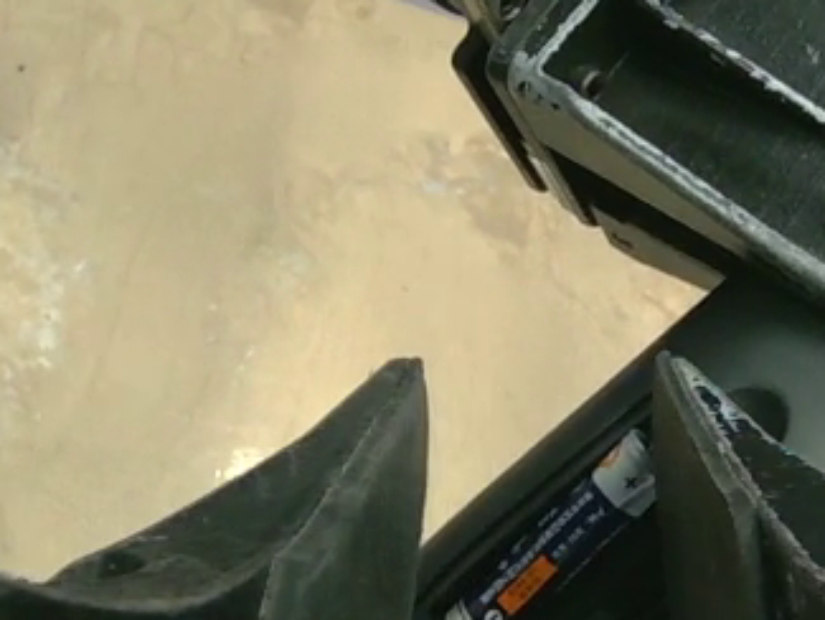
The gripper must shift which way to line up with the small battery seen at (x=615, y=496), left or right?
Right
